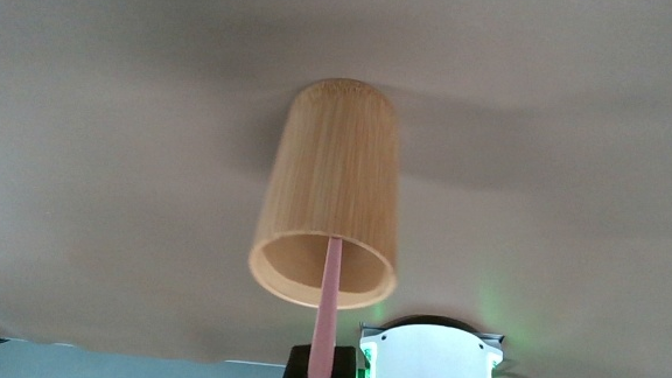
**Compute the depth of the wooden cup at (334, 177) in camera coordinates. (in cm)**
approximately 24.1 cm

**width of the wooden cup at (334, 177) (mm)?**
approximately 73 mm

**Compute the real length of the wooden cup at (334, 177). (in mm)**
approximately 125 mm

